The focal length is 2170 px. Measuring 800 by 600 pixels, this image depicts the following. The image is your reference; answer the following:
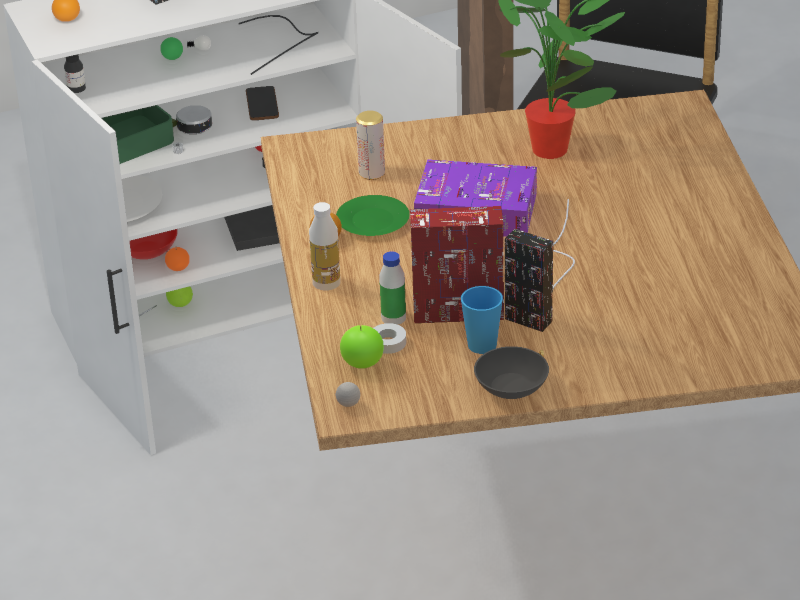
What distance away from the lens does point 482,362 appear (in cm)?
379.5

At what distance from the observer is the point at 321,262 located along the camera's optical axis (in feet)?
13.129

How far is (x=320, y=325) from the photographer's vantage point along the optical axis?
3.950 metres

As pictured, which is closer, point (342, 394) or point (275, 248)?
point (342, 394)

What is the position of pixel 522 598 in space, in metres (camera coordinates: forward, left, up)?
(4.627, -0.261, -0.635)

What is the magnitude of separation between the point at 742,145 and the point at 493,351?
2.442 meters

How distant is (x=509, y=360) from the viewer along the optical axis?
3817 mm

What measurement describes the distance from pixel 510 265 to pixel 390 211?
44.0cm

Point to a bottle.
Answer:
(324,249)

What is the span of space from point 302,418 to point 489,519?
0.569 m

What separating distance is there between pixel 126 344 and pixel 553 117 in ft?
3.889

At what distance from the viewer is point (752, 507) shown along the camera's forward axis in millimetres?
4838

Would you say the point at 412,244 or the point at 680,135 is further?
the point at 680,135

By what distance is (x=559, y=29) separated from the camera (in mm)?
4193

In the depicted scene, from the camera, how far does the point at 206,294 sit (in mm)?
5544

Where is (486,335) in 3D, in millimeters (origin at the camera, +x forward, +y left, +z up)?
(3837, -153, -63)

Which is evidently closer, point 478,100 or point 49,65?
point 49,65

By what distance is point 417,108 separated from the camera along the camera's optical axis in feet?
16.389
